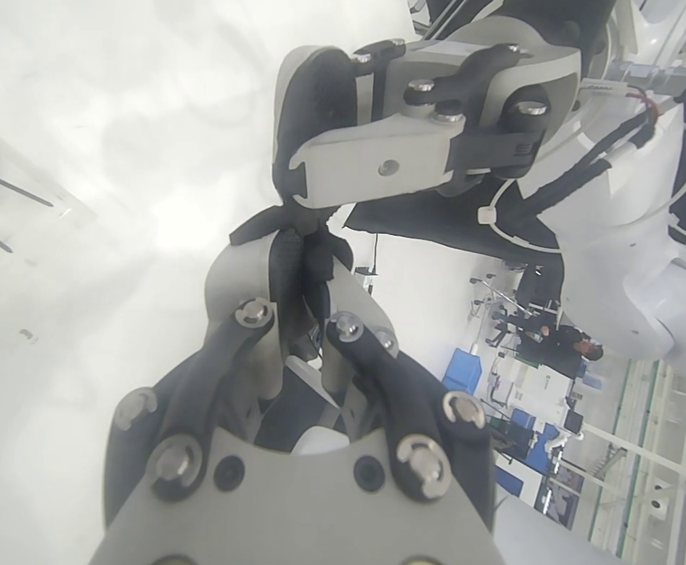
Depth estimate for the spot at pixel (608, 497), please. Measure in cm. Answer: 484.3
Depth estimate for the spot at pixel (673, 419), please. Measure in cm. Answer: 483.7
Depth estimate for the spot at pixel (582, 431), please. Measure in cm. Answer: 499.7
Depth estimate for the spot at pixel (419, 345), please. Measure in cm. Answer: 277.1
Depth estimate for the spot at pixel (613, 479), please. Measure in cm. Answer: 488.0
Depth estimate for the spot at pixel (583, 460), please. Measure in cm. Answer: 499.2
